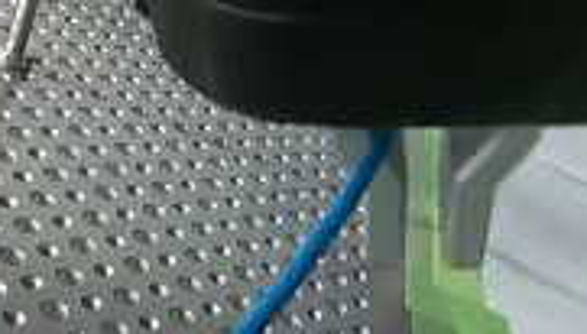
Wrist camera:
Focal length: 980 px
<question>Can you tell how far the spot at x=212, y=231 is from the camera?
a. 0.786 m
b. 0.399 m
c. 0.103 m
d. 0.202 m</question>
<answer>b</answer>
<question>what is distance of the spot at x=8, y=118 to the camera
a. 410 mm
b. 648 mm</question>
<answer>a</answer>
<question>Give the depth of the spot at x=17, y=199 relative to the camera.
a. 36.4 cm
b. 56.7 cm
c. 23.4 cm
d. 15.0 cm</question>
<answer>a</answer>
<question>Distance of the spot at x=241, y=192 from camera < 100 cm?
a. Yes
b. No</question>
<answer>a</answer>
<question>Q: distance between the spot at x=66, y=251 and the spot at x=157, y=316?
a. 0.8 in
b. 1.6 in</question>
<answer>b</answer>
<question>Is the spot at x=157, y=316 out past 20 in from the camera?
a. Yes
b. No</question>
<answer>b</answer>
